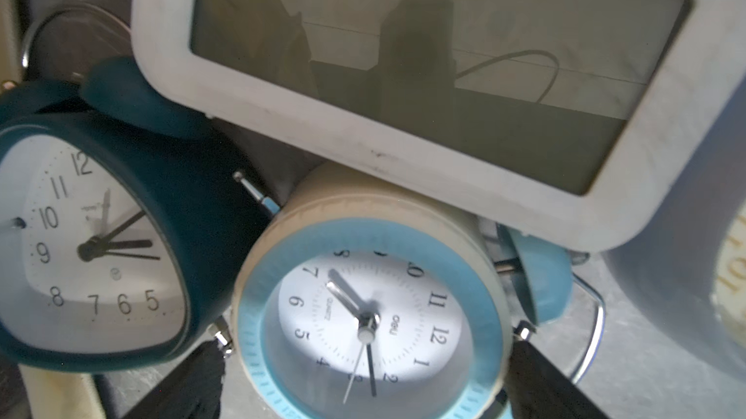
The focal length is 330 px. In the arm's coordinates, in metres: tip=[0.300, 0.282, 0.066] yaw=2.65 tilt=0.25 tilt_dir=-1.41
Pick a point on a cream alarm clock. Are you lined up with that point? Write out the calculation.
Cream alarm clock: at (370, 322)
Spot straight below the gripper: (370, 341)
Gap right in the picture ≈ -0.001 m
Gap up in the picture ≈ 0.005 m
Picture right, in the arm's axes = (cos(yaw), sin(yaw)) = (cos(2.65), sin(2.65)) = (-0.882, 0.472)
Picture up, in the arm's axes = (-sin(yaw), cos(yaw)) = (-0.472, -0.882)
Move = gap right * picture right + gap up * picture up = -0.001 * (-0.882, 0.472) + 0.005 * (-0.472, -0.882) = (-0.001, -0.005) m
Target = tip + move = (0.300, 0.282) + (-0.001, -0.005) = (0.299, 0.277) m
Length of the move = sqrt((-0.001)^2 + (-0.005)^2) = 0.005 m
Lined up (within 0.02 m)? 0.005 < 0.02, so yes
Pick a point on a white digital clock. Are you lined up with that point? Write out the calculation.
White digital clock: at (413, 54)
Spot straight below the gripper: (370, 341)
Gap right in the picture ≈ 0.010 m
Gap up in the picture ≈ 0.079 m
Picture right, in the arm's axes = (cos(yaw), sin(yaw)) = (cos(2.65), sin(2.65)) = (-0.882, 0.472)
Picture up, in the arm's axes = (-sin(yaw), cos(yaw)) = (-0.472, -0.882)
Move = gap right * picture right + gap up * picture up = 0.010 * (-0.882, 0.472) + 0.079 * (-0.472, -0.882) = (-0.046, -0.065) m
Target = tip + move = (0.300, 0.282) + (-0.046, -0.065) = (0.254, 0.217) m
Length of the move = sqrt((-0.046)^2 + (-0.065)^2) = 0.080 m
Lined up (within 0.02 m)? 0.080 >= 0.02, so no
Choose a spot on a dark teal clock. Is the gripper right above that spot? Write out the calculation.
Dark teal clock: at (77, 242)
Spot straight below the gripper: (370, 341)
Gap right in the picture ≈ -0.101 m
Gap up in the picture ≈ 0.023 m
Picture right, in the arm's axes = (cos(yaw), sin(yaw)) = (cos(2.65), sin(2.65)) = (-0.882, 0.472)
Picture up, in the arm's axes = (-sin(yaw), cos(yaw)) = (-0.472, -0.882)
Move = gap right * picture right + gap up * picture up = -0.101 * (-0.882, 0.472) + 0.023 * (-0.472, -0.882) = (0.078, -0.068) m
Target = tip + move = (0.300, 0.282) + (0.078, -0.068) = (0.378, 0.214) m
Length of the move = sqrt(0.078^2 + (-0.068)^2) = 0.103 m
Lined up (within 0.02 m)? 0.103 >= 0.02, so no
